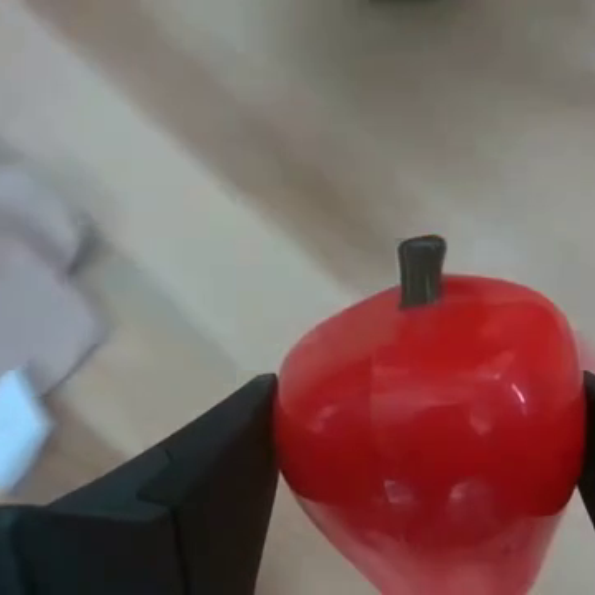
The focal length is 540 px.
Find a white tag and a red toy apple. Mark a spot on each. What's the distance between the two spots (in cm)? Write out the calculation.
White tag: pixel (2, 422), depth ~ 18.0 cm
Red toy apple: pixel (432, 399), depth ~ 7.8 cm
Offset in the image plane ~ 13.6 cm
Depth offset = 18.0 - 7.8 = 10.2 cm
Distance = sqrt(offset in the image plane**2 + depth offset**2) = sqrt(13.6**2 + 10.2**2) = 17.0 cm
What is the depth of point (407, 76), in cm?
21.1
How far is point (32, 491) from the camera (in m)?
0.183
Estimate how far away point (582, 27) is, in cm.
21.4
